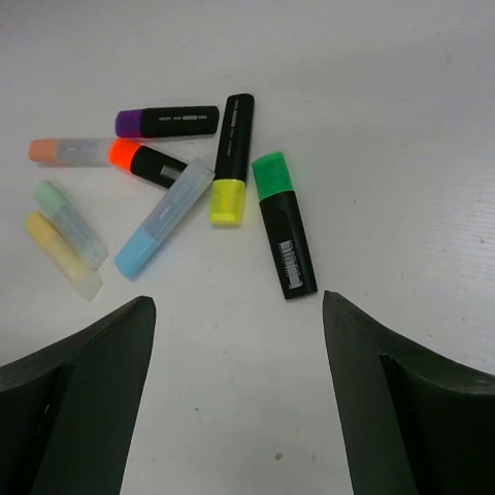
Judged from the camera's view, is the sentence 'the purple cap at column 128, row 121 is not on the gripper's left' false or true?

false

If every pixel's y were replaced by height minus y, which side would the purple cap at column 128, row 121 land on, right or left?

left

